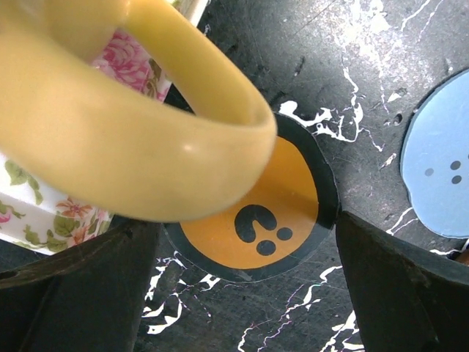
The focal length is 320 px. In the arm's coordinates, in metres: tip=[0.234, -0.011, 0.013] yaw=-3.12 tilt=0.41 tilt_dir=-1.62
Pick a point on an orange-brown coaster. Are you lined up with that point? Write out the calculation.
Orange-brown coaster: pixel (248, 243)
Going straight down, the gripper lands at: (247, 216)
Gap right in the image: about 0.001 m
Gap up in the image: about -0.015 m
Image right, in the arm's axes = (cos(yaw), sin(yaw)) = (cos(-3.12), sin(-3.12)) = (-1.000, -0.022)
Image up, in the arm's axes = (-sin(yaw), cos(yaw)) = (0.022, -1.000)
Move = gap right * image right + gap up * image up = 0.001 * (-1.000, -0.022) + (-0.015) * (0.022, -1.000) = (-0.001, 0.015) m
Goal = tip + move = (0.234, -0.011) + (-0.001, 0.015) = (0.233, 0.004) m
Length of the move = sqrt((-0.001)^2 + 0.015^2) = 0.015 m
Lined up (within 0.02 m)? 0.015 < 0.02, so yes
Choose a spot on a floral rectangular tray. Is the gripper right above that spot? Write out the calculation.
Floral rectangular tray: pixel (2, 202)
Going straight down, the gripper lands at: (247, 216)
Gap right in the image: about -0.108 m
Gap up in the image: about 0.011 m
Image right, in the arm's axes = (cos(yaw), sin(yaw)) = (cos(-3.12), sin(-3.12)) = (-1.000, -0.022)
Image up, in the arm's axes = (-sin(yaw), cos(yaw)) = (0.022, -1.000)
Move = gap right * image right + gap up * image up = -0.108 * (-1.000, -0.022) + 0.011 * (0.022, -1.000) = (0.108, -0.009) m
Goal = tip + move = (0.234, -0.011) + (0.108, -0.009) = (0.342, -0.020) m
Length of the move = sqrt(0.108^2 + (-0.009)^2) = 0.108 m
Lined up (within 0.02 m)? 0.108 >= 0.02, so no
